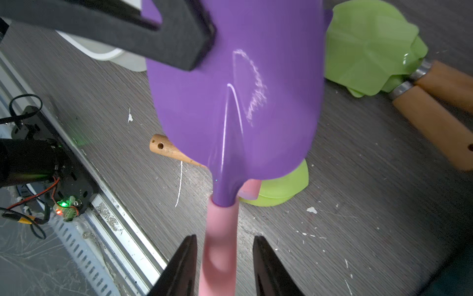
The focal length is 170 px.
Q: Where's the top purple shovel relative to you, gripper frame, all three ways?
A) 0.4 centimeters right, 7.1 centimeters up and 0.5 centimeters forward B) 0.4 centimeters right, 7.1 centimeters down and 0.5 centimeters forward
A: A
